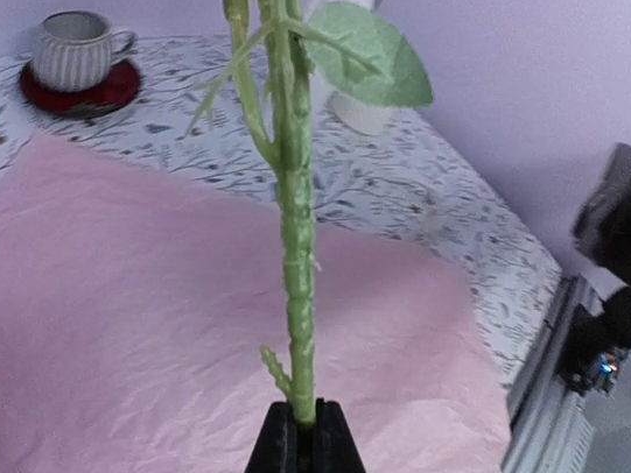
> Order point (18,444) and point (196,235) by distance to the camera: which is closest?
Point (18,444).
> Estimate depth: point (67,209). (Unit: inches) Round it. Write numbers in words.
Twelve inches.
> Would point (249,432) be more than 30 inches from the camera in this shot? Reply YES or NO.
NO.
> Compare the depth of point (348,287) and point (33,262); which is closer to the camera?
Point (33,262).
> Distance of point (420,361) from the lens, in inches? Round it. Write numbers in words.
Fifteen inches.
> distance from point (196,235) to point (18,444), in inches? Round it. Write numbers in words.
Nine inches.
